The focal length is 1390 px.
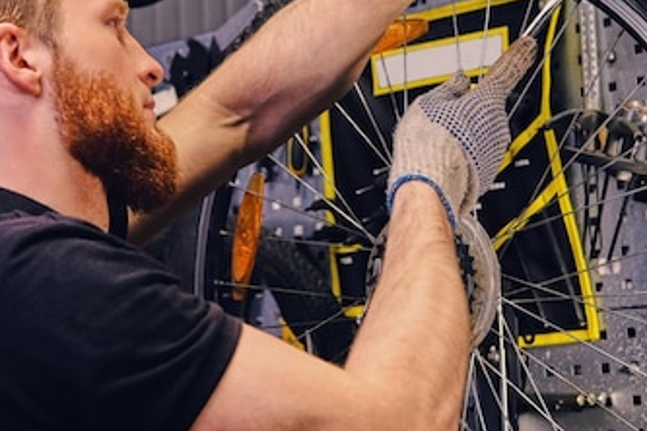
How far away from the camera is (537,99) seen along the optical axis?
1.87 m

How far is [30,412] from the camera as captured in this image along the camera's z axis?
1169mm

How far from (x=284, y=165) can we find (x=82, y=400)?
1.02 meters

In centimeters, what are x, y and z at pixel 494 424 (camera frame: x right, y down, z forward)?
(19, 24, 159)

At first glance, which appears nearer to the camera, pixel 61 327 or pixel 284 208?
pixel 61 327

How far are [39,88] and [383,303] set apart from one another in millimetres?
404

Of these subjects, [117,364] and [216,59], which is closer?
[117,364]

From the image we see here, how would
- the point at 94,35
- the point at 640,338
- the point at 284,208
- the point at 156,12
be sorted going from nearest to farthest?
the point at 94,35
the point at 640,338
the point at 284,208
the point at 156,12

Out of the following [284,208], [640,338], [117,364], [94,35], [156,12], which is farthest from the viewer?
[156,12]

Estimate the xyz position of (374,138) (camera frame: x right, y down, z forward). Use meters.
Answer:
(0.08, -0.11, 2.07)

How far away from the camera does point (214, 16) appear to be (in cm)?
252

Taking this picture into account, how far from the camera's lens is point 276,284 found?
2.03 metres

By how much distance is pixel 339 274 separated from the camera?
209 cm

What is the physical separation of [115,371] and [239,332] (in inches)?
4.4

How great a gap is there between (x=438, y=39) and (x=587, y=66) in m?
0.25

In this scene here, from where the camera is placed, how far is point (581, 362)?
5.93 feet

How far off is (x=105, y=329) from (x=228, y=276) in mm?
921

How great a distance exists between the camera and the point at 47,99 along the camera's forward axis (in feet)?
4.50

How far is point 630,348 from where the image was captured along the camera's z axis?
176 cm

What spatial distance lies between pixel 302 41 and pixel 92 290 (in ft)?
1.99

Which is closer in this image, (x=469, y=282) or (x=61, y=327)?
(x=61, y=327)

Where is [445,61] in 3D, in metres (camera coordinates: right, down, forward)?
(0.17, -0.22, 1.97)

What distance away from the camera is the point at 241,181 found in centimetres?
216
